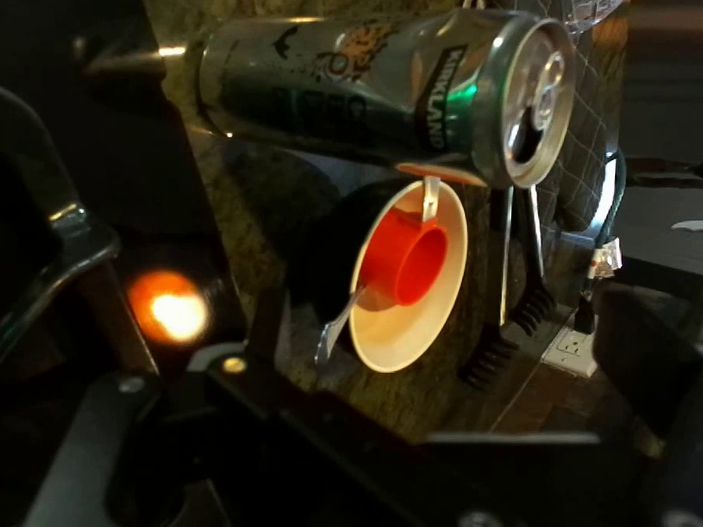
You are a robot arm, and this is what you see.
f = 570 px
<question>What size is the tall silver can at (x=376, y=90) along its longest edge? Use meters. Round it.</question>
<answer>Maybe 0.16 m.</answer>
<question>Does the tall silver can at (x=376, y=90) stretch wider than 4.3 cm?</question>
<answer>Yes.</answer>
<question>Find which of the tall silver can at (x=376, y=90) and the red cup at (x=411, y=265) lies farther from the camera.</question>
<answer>The red cup is the more distant one.</answer>
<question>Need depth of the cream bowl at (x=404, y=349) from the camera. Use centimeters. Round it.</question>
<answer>Estimated at 34 cm.</answer>
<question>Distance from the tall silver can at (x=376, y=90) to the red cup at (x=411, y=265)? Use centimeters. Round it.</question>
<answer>Roughly 16 cm.</answer>
